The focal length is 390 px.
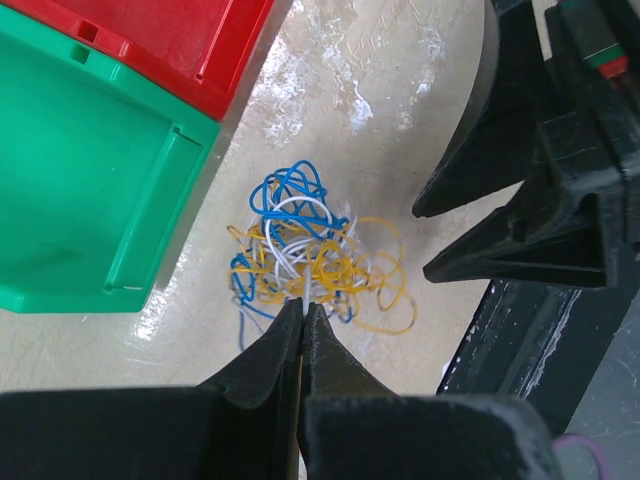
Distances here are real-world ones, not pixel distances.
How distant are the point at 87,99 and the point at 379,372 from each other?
0.866 ft

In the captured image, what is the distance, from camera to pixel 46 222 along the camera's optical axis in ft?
0.782

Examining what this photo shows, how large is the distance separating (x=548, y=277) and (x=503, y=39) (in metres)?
0.105

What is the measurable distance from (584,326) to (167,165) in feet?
1.032

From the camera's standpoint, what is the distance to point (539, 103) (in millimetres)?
146

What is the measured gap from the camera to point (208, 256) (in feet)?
0.848

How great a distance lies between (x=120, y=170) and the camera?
242 millimetres

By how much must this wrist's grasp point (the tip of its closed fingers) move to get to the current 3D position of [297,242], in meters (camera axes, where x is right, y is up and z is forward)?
(-0.007, 0.025, 0.053)

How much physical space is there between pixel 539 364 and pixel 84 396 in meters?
0.330

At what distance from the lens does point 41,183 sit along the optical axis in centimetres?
23.6

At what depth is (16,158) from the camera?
233 millimetres

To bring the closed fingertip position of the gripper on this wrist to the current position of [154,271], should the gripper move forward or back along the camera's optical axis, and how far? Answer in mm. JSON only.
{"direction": "forward", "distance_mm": 77}

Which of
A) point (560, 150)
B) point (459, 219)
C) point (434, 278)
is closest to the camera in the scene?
point (560, 150)

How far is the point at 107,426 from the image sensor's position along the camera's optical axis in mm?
32

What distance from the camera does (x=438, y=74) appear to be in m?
0.264

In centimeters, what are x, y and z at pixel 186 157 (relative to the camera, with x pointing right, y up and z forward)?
(-7.7, 4.7, 21.3)

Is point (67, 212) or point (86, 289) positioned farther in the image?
point (67, 212)

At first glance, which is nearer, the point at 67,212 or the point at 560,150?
the point at 560,150

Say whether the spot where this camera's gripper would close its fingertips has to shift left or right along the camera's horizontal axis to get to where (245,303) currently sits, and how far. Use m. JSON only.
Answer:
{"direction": "left", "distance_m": 0.047}

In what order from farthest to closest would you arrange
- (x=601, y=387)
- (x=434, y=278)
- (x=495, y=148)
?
(x=601, y=387) → (x=434, y=278) → (x=495, y=148)

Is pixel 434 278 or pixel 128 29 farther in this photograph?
pixel 128 29

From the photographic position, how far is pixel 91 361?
0.257m

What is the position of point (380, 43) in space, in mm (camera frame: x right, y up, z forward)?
(36, 132, 256)

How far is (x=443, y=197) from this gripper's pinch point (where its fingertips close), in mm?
102

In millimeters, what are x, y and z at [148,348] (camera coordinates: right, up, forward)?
(-120, -71, 261)

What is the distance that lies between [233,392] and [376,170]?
8.62 inches
